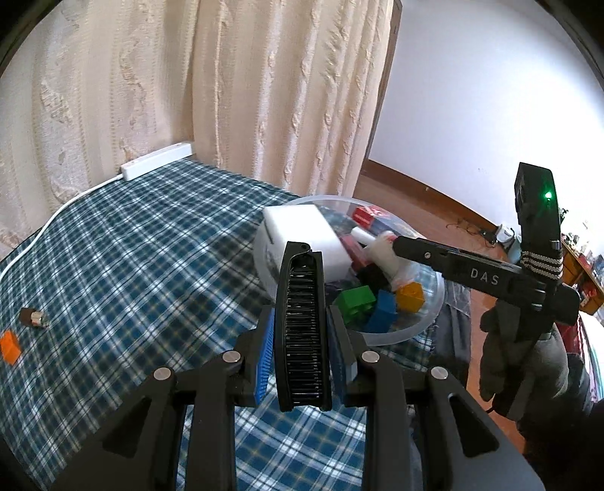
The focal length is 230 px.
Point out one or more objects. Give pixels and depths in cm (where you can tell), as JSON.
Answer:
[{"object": "clear plastic bowl", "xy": [433, 302]}, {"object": "black comb", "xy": [301, 324], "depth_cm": 11.0}, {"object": "white power strip", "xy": [154, 165], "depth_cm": 40.5}, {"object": "orange brick", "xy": [9, 346]}]

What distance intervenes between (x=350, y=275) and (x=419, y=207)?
2.20 meters

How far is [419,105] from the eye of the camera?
1.72 metres

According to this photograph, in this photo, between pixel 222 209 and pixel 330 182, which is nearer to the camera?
pixel 222 209

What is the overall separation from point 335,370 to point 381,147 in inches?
102.15

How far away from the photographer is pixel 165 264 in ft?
0.77

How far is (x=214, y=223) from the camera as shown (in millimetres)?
299

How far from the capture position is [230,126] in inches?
20.26

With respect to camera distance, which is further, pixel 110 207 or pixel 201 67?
pixel 201 67

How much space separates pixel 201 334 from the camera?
0.612 feet

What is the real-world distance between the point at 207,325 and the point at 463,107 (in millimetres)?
2555

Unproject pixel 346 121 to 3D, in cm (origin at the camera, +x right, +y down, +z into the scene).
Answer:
(26.2, -69.5, 107.9)

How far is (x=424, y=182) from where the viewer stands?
215.7cm

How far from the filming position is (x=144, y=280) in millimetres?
214

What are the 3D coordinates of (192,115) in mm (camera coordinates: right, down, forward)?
(-234, -302, 411)

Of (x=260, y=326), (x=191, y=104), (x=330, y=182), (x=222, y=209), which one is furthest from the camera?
(x=330, y=182)

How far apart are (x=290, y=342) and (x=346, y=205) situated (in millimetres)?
272

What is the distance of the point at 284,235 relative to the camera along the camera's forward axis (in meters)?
0.20
